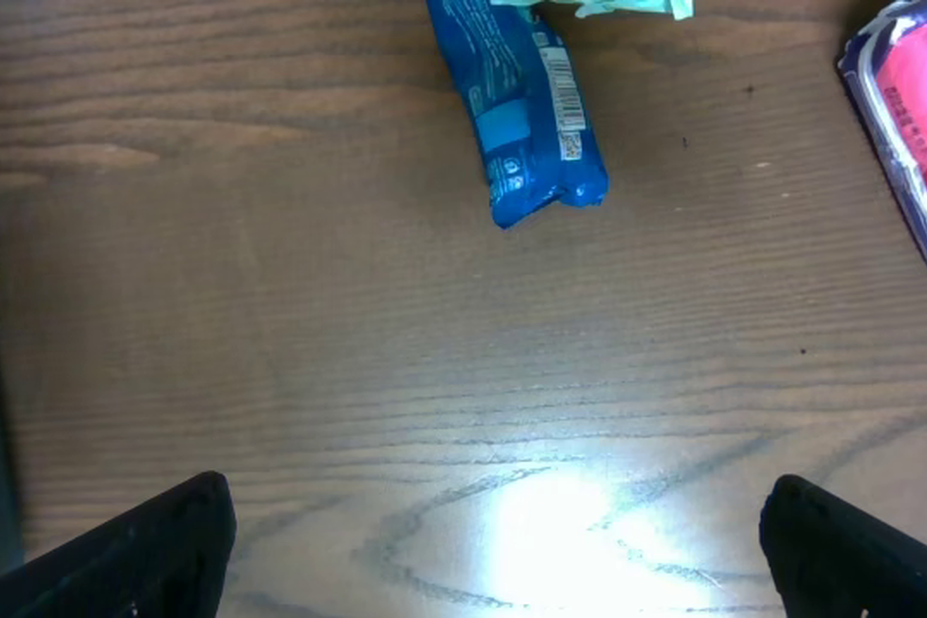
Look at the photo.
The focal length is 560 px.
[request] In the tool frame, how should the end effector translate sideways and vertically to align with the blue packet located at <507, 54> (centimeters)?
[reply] 0.6 centimeters to the right, 6.6 centimeters up
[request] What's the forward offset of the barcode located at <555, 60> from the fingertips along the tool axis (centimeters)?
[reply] 18.4 centimeters
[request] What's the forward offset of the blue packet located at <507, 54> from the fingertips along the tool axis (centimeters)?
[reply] 18.6 centimeters
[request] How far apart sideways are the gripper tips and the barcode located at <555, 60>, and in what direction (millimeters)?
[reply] 26 millimeters to the right
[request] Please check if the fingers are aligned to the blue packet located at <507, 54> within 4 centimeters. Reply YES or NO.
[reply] NO
